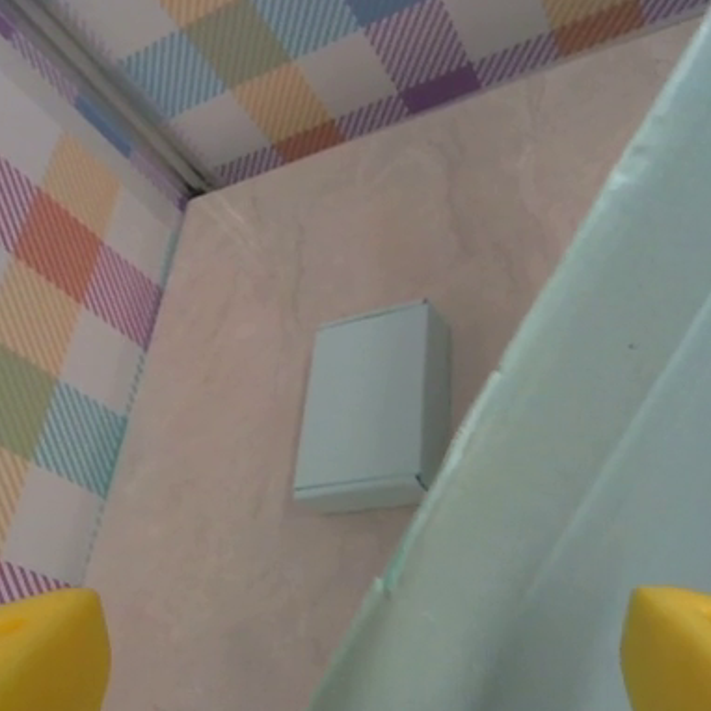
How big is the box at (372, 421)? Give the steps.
Physical span ≈ 15.4 cm
Opposite edges: (372, 313), (372, 507)
Apparent span = 507 − 313 = 194 px
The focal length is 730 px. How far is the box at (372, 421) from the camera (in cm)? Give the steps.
Depth = focal length × physical span / apparent span = 730 × 15.4 / 194 = 57.9 cm
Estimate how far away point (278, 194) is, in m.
0.816
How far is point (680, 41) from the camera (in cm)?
63.7
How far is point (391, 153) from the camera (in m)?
0.753
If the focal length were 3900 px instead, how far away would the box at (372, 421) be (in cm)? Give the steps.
Depth = focal length × physical span / apparent span = 3900 × 15.4 / 194 = 309.6 cm
